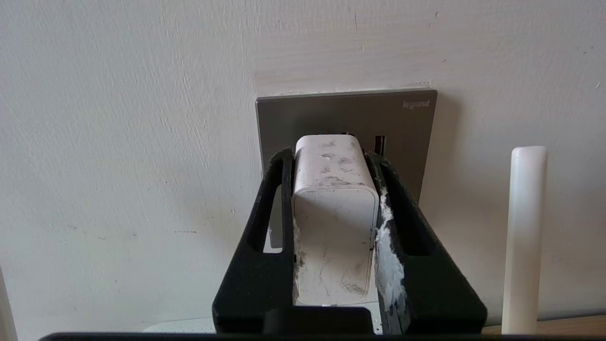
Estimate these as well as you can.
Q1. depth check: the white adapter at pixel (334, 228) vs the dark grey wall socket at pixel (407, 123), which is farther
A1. The dark grey wall socket.

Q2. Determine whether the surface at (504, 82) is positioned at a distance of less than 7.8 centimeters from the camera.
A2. No.

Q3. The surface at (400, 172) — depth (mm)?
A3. 162 millimeters.

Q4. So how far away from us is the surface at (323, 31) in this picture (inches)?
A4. 5 inches.

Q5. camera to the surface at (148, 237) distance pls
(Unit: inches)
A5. 7 inches.

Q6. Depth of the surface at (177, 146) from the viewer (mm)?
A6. 154 millimeters.

